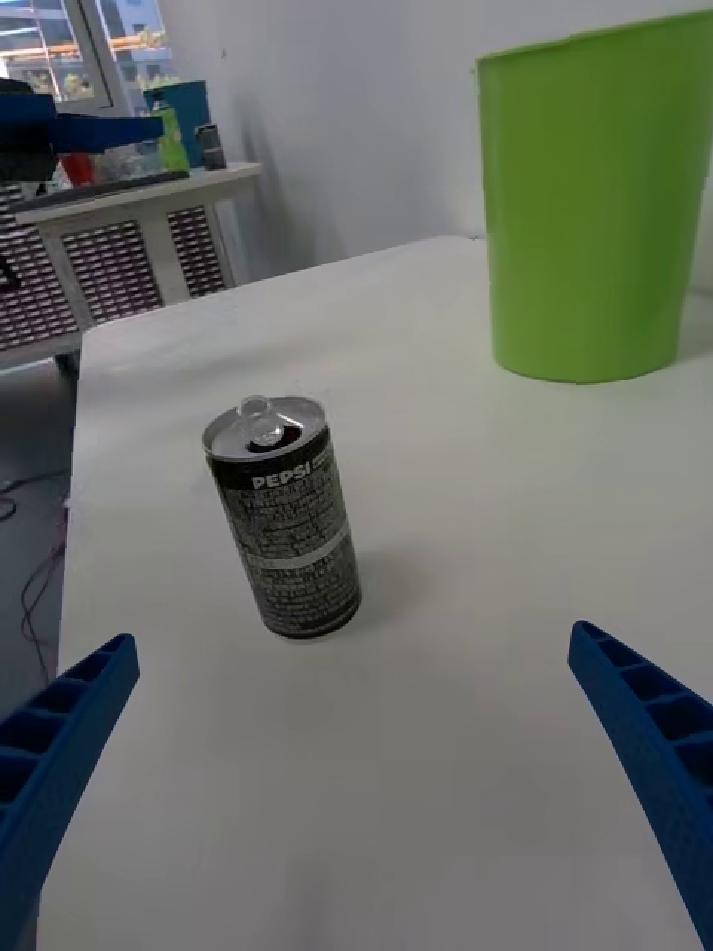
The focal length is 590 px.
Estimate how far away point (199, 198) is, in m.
1.47
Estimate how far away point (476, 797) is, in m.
0.20
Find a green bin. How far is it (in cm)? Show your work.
Pixel: (596, 208)
Endpoints: (592, 31), (615, 381)
Size in the image = sqrt((615 - 592)**2 + (381 - 31)**2) = 351 px
True size ~ 22.1 cm
Depth = focal length * true size / size in the image = 590 * 22.1 / 351 = 37.1 cm
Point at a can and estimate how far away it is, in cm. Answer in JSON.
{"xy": [285, 517], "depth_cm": 23.4}
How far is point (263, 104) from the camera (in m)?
1.71
